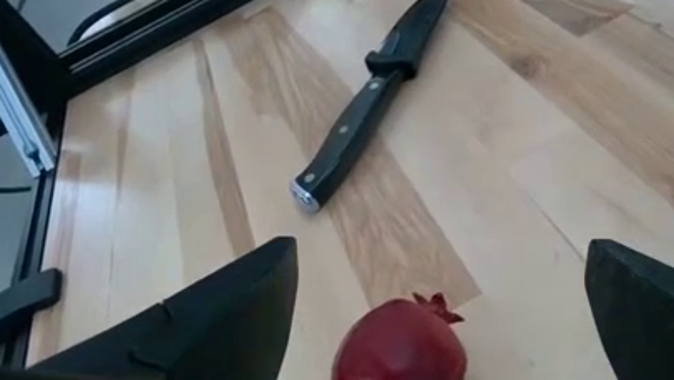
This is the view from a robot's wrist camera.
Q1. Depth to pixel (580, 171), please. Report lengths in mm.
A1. 240 mm

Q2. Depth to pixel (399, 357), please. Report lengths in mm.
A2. 177 mm

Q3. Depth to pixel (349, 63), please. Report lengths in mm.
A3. 379 mm

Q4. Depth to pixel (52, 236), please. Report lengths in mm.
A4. 384 mm

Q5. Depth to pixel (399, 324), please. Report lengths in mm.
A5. 184 mm

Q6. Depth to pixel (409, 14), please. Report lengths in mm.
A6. 363 mm

